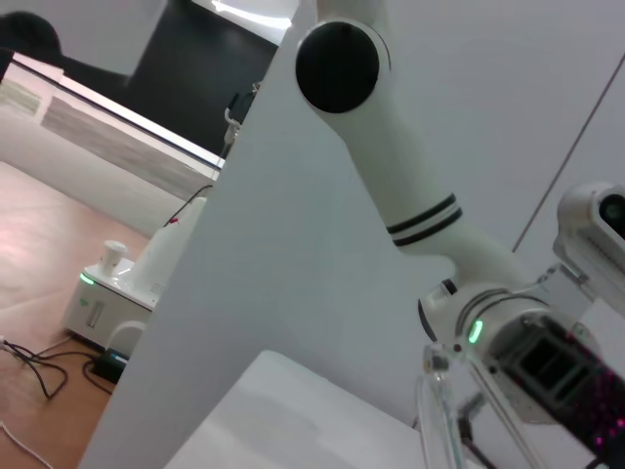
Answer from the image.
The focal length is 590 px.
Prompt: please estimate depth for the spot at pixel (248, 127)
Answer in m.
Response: Approx. 0.77 metres.

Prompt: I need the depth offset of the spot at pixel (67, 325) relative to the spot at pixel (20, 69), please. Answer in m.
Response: Approx. -2.84 metres.

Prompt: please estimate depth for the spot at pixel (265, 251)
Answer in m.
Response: Approx. 0.78 metres.

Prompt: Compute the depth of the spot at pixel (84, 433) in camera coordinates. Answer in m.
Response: Approx. 1.53 metres.

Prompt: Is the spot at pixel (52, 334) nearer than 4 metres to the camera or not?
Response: Yes.

